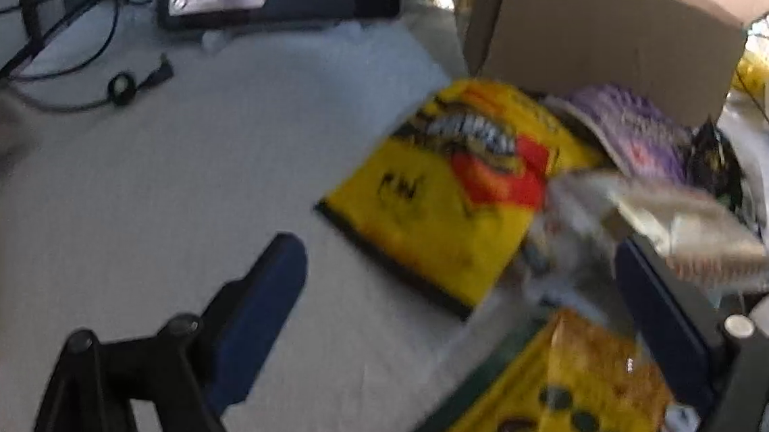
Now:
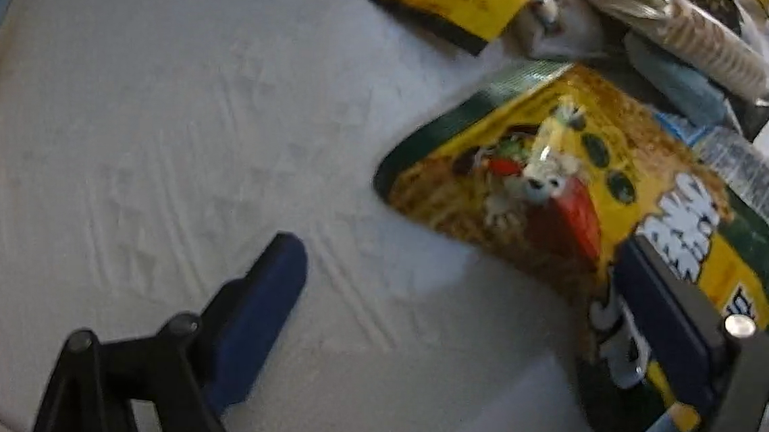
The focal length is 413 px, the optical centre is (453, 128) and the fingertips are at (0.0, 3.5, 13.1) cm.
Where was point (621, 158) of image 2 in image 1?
[610, 417]
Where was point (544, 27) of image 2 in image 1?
[533, 268]
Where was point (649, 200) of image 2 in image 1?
out of view
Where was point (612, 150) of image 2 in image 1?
[600, 413]
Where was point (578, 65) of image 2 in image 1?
[566, 312]
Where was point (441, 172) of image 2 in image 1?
out of view
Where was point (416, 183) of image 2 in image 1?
out of view
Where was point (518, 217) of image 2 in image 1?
out of view
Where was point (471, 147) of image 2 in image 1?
out of view
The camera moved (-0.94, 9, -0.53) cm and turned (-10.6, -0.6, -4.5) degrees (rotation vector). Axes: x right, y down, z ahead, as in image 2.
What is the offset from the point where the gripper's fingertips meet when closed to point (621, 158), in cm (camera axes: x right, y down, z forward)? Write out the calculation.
Match in image 1: (610, 417)
Lens distortion: too large to triangulate
Depth ≈ 15.8 cm
Right of the camera ≈ 6.8 cm
Down from the camera ≈ 1.2 cm
Offset = (right, down, depth) − fingertips = (6.8, 1.2, 15.8) − (0.0, 3.5, 13.1) = (6.8, -2.3, 2.7) cm
Between the fingers? no
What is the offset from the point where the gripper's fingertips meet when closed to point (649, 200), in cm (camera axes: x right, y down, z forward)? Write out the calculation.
Match in image 1: out of view, so can't triangulate
Depth ≈ 14.8 cm
Right of the camera ≈ 7.7 cm
Down from the camera ≈ 2.8 cm
Offset = (right, down, depth) − fingertips = (7.7, 2.8, 14.8) − (0.0, 3.5, 13.1) = (7.7, -0.7, 1.7) cm
Between the fingers? no
